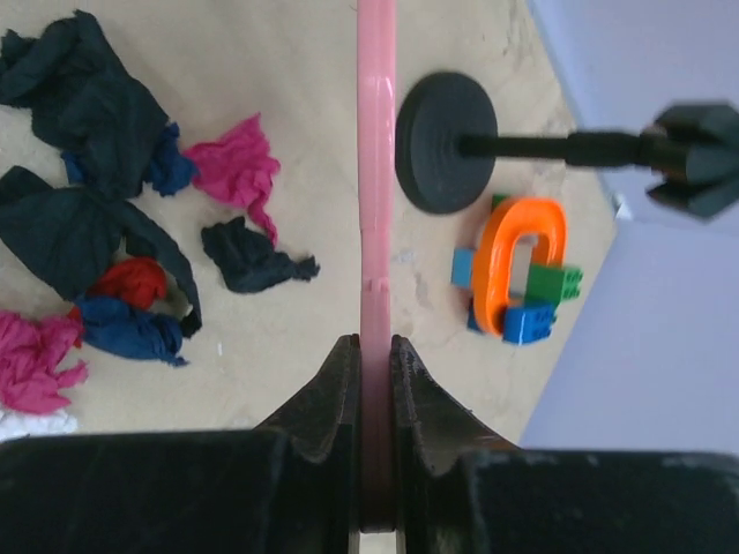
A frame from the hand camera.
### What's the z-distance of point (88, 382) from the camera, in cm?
25.7 cm.

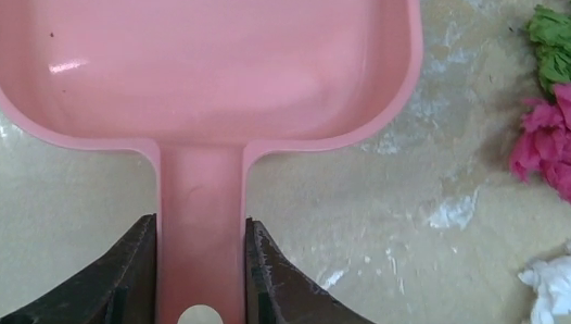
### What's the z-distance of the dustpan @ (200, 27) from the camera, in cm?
17.2 cm.

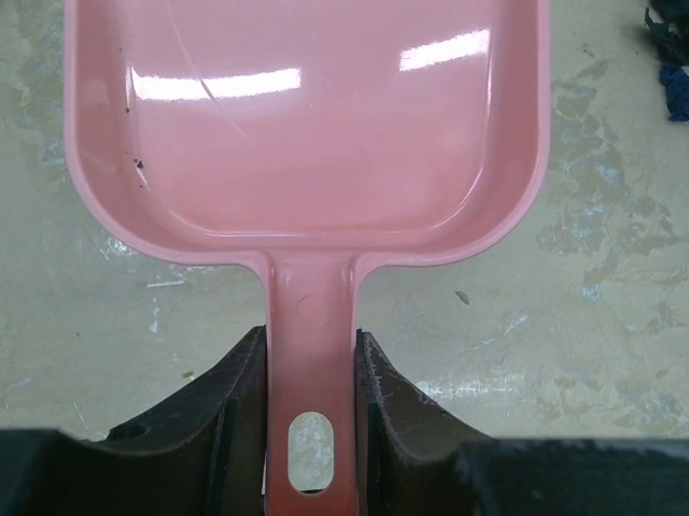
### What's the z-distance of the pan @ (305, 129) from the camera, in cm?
15.9 cm.

